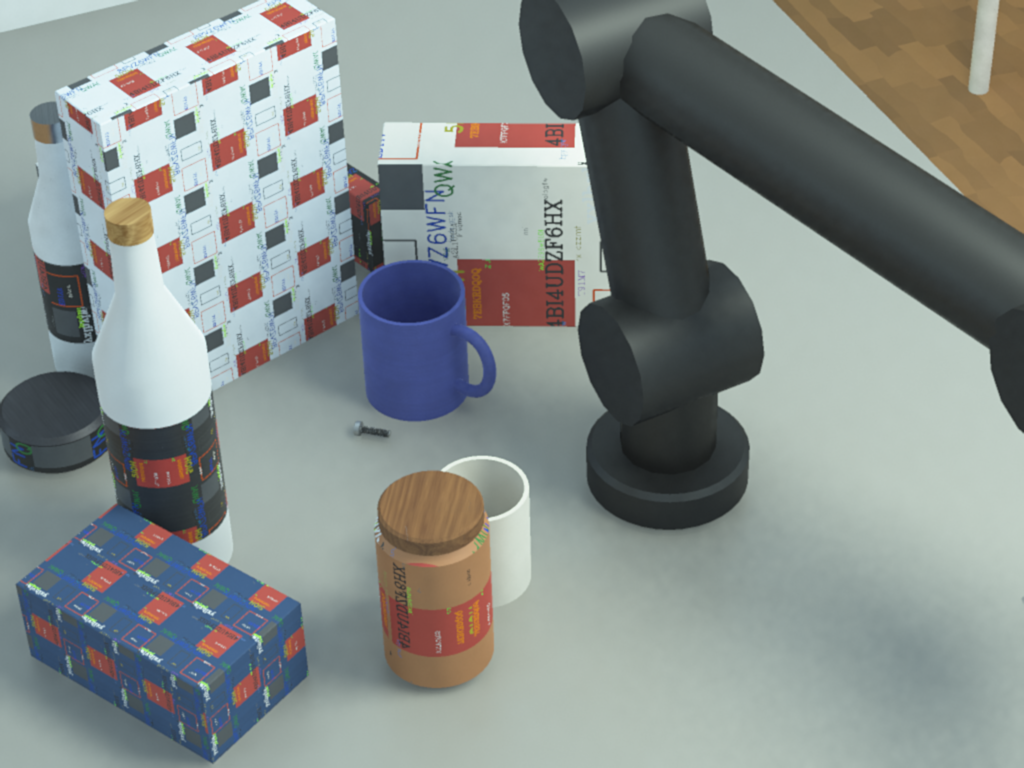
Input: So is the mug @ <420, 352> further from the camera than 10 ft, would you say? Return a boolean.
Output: false
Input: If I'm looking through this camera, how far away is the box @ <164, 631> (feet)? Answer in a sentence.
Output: Judging by eye, the box @ <164, 631> is 5.3 ft from the camera.
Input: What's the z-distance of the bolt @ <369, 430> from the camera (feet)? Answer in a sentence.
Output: The camera depth at the bolt @ <369, 430> is 6.0 ft.
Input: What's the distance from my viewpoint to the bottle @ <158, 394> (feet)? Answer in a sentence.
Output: The estimated depth of the bottle @ <158, 394> from the camera is 5.3 ft.
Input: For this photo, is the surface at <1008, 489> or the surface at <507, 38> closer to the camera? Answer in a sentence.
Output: Out of the surface at <1008, 489> and the surface at <507, 38>, closest to the camera is the surface at <1008, 489>.
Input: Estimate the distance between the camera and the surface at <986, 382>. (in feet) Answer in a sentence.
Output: From where the picture was taken, the surface at <986, 382> is about 6.2 ft away.
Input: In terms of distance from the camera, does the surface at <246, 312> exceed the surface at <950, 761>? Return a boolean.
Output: true
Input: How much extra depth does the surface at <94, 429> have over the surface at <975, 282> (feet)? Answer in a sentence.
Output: The surface at <94, 429> sits deeper in the scene than the surface at <975, 282>, by 1.1 ft.
